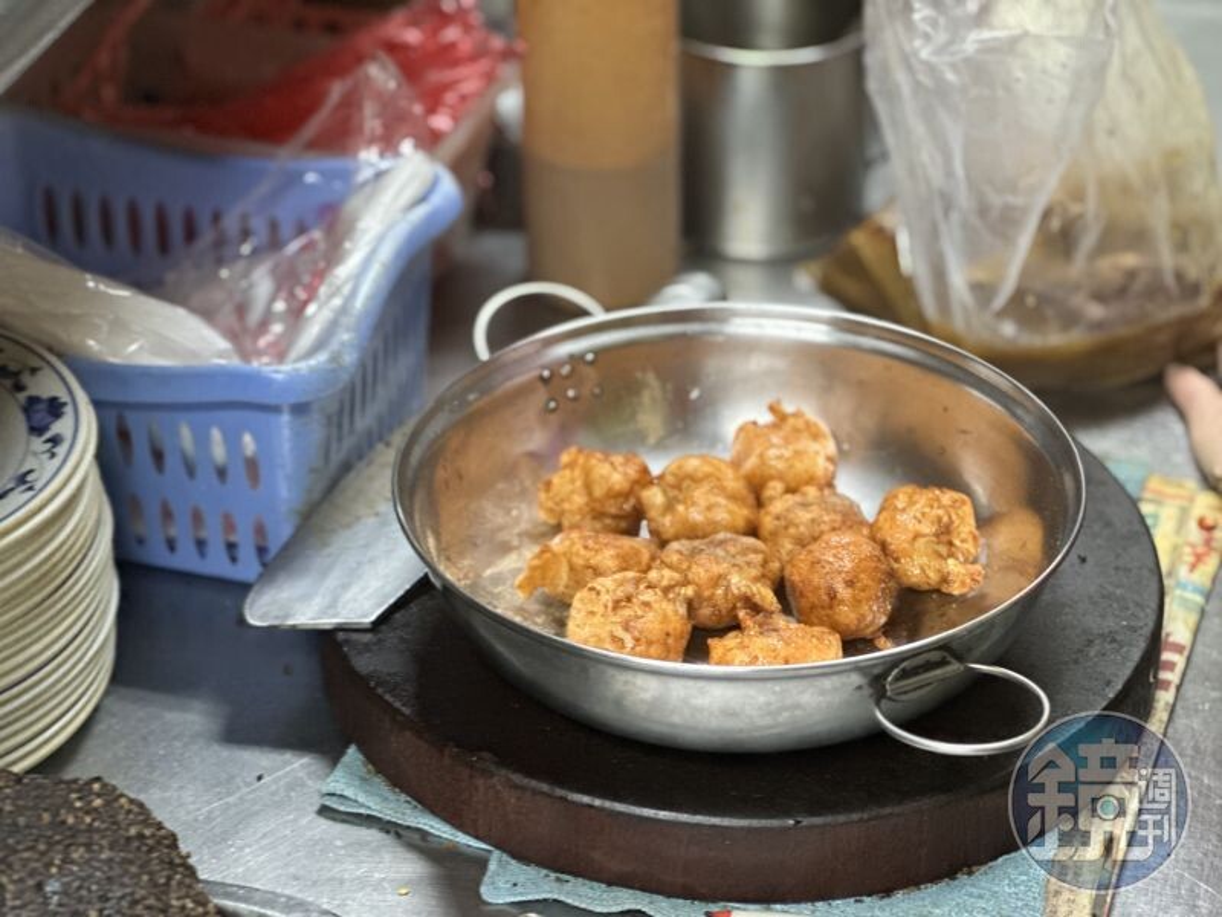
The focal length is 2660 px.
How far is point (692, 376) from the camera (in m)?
1.070
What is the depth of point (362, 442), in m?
1.088
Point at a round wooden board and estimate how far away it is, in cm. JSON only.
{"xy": [746, 798], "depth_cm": 89.8}
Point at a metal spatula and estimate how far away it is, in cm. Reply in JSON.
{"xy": [341, 557], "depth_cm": 99.7}
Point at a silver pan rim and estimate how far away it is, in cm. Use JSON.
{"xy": [752, 314], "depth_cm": 105.5}
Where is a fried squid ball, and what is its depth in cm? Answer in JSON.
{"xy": [584, 561], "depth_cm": 95.5}
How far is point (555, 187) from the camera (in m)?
1.188
